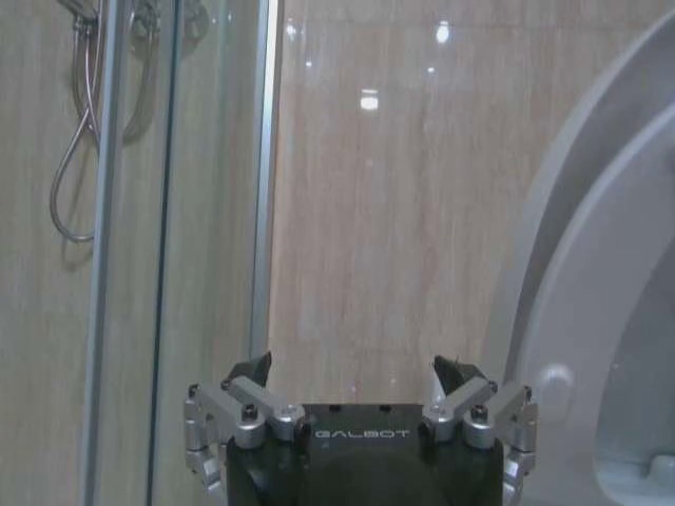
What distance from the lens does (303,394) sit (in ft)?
2.61

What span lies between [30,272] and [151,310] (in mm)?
659

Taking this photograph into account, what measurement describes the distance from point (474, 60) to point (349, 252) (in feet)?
1.47

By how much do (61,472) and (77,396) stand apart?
0.414 ft

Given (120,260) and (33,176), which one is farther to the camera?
(33,176)

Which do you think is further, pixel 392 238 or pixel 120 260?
pixel 392 238

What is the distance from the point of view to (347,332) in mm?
792

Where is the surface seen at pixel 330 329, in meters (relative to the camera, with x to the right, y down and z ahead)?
(-0.019, 0.121, 0.797)

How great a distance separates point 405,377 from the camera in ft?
2.56

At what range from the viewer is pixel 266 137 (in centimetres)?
79.8

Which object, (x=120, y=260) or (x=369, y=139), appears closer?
(x=120, y=260)

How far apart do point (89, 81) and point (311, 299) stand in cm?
69.9

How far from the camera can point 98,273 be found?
1.232 ft

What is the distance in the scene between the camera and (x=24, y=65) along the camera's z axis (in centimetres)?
90.8

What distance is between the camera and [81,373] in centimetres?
82.2

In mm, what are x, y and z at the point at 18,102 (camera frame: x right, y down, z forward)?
(-846, -314, 902)

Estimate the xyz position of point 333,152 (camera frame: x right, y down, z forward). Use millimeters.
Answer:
(-12, -194, 817)

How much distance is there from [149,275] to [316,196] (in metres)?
0.44

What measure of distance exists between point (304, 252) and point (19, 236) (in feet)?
2.36

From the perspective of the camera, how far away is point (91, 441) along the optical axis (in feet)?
1.24

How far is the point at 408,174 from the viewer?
79.6cm
